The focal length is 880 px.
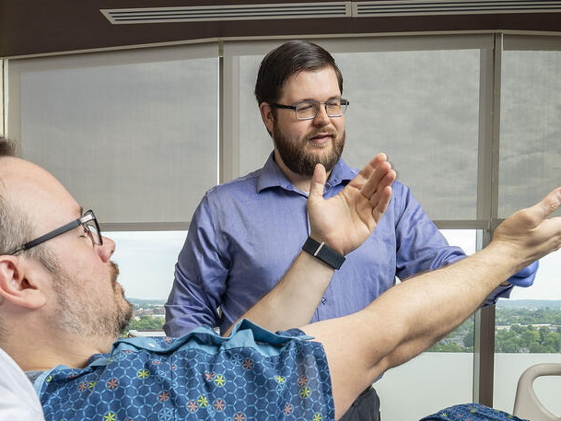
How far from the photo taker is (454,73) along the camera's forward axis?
417 centimetres

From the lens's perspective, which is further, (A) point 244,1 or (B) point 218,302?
(A) point 244,1

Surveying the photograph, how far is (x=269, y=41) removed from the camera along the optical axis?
426 centimetres

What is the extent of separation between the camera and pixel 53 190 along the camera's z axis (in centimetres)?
116

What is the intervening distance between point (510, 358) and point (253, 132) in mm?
1673

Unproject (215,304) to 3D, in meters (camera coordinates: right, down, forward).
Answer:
(-0.14, 0.20, 1.91)

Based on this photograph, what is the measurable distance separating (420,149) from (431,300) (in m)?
3.20

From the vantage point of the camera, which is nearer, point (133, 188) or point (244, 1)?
point (244, 1)

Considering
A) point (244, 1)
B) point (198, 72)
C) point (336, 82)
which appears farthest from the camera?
point (198, 72)

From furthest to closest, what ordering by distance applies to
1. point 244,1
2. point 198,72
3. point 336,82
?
point 198,72
point 244,1
point 336,82

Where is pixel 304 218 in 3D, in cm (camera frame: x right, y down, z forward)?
(5, 2, 192)

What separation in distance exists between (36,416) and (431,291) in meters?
0.51

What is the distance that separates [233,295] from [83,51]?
2.93 m

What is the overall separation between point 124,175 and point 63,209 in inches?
133

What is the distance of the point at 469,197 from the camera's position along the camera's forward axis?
418cm

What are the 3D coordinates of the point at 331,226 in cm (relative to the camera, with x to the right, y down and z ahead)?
(8, 2, 136)

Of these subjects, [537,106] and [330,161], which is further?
[537,106]

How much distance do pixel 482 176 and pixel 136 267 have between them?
5.91 ft

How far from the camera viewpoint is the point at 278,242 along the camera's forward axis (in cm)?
187

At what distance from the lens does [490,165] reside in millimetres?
4172

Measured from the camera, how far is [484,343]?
13.8ft

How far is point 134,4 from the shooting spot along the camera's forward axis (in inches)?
147

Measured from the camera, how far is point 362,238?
1382mm
